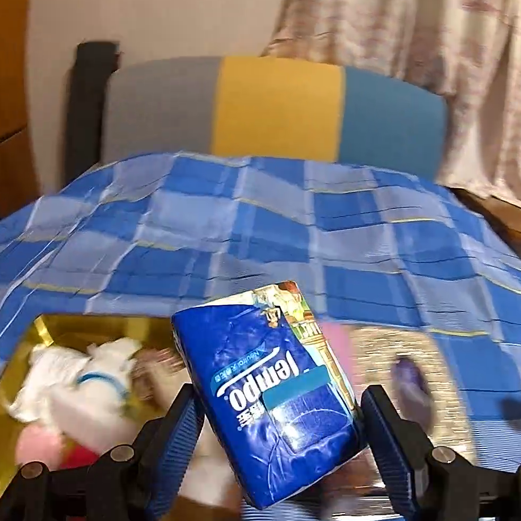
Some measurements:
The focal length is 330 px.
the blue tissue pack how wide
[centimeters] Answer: about 4.8 centimeters
